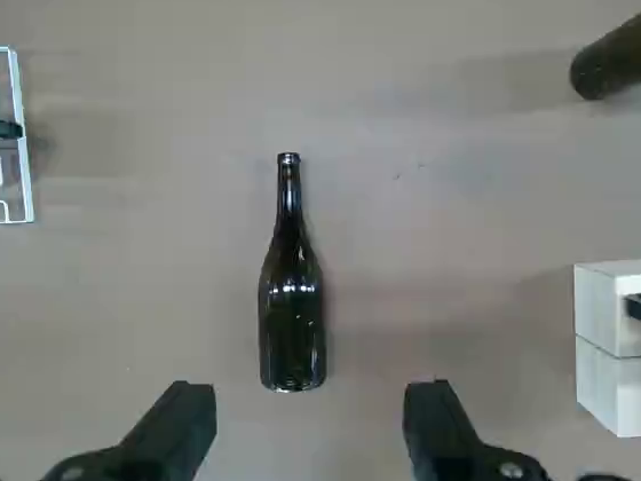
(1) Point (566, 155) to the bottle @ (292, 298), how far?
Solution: It's about 40.8 centimetres.
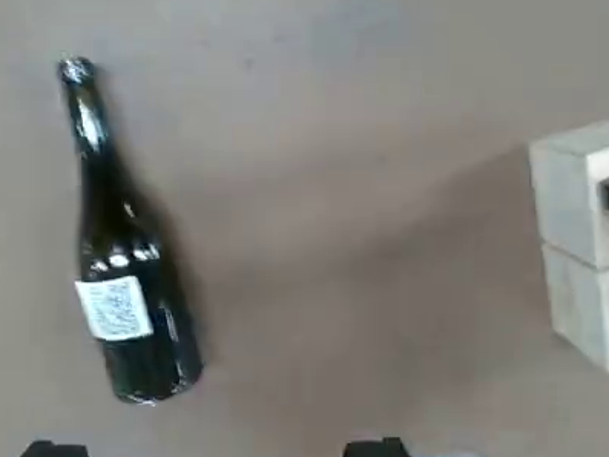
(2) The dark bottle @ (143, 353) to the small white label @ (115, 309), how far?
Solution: It's about 4.6 centimetres.
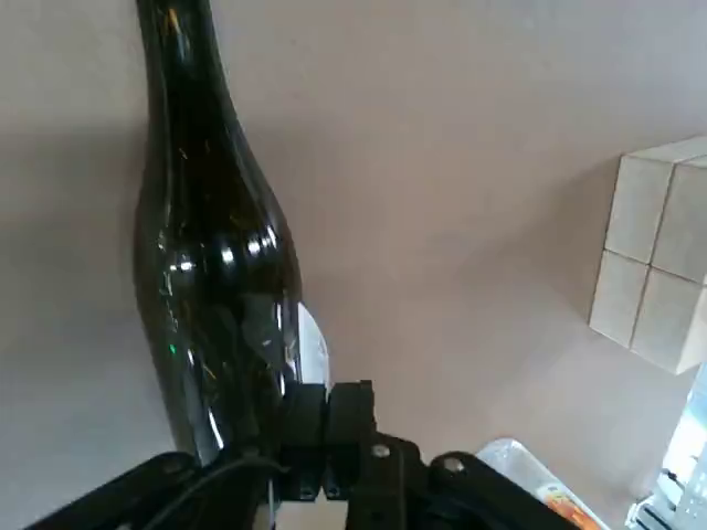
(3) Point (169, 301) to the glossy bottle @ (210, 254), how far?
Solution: It's about 3.1 centimetres.
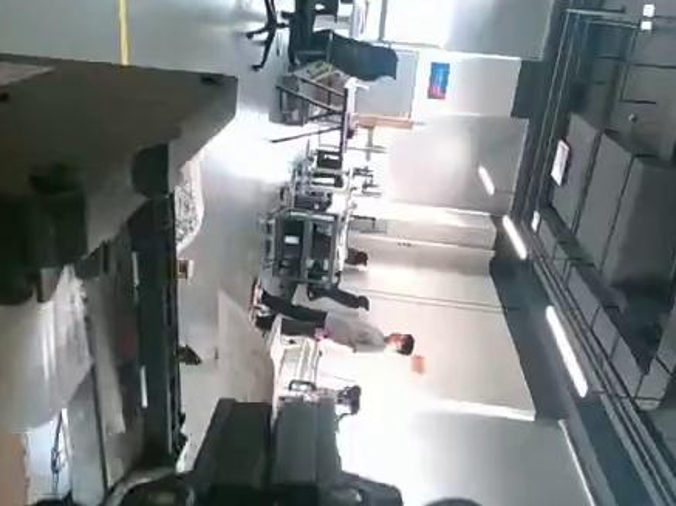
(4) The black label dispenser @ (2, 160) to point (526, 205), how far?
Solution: It's about 731.7 centimetres.
